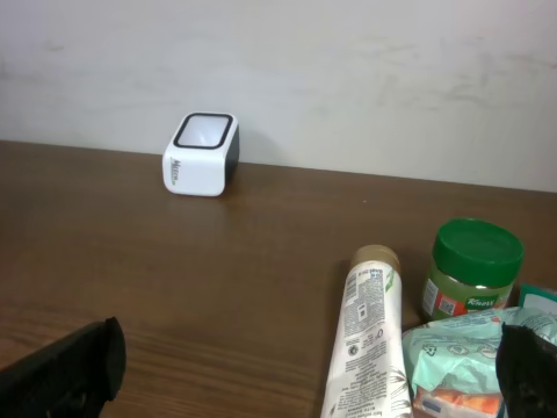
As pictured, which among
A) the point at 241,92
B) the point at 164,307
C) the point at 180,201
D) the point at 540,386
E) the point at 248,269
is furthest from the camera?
the point at 241,92

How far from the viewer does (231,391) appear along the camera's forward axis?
0.275 m

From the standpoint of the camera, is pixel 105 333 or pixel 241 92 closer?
pixel 105 333

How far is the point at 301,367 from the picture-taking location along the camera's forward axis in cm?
29.2

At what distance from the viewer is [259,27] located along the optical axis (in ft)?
1.826

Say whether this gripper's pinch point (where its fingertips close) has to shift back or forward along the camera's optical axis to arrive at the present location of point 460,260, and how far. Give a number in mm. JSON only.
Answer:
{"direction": "forward", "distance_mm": 185}

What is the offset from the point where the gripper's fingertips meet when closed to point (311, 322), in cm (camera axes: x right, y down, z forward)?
(2.4, 6.5, 23.7)

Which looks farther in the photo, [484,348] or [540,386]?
[484,348]

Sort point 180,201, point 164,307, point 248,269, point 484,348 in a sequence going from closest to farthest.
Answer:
1. point 484,348
2. point 164,307
3. point 248,269
4. point 180,201

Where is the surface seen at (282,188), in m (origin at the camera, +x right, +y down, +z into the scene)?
(0.007, -0.030, 0.566)

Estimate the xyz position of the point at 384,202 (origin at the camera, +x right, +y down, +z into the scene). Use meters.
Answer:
(0.152, -0.009, 0.528)

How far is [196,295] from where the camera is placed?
14.37 inches

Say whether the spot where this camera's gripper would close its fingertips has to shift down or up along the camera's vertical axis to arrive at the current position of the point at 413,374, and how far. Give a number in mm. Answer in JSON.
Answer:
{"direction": "down", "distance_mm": 68}

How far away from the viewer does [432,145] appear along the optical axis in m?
0.576

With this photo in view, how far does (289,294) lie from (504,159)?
1.383ft

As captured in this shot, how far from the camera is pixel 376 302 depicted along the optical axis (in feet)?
0.936

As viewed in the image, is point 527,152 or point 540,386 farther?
point 527,152

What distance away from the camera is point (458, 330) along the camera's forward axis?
264mm

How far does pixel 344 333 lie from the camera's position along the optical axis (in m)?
0.286

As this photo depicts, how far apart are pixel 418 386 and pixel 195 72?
549 millimetres

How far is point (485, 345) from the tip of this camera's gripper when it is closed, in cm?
20.0

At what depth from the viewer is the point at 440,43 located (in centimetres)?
50.8

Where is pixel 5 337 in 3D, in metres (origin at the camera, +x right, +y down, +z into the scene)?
(-0.225, 0.106, 0.324)

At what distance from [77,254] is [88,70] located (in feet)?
1.239

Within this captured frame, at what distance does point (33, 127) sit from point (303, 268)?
0.628 m

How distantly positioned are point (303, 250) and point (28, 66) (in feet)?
1.971

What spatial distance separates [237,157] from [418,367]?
1.523 feet
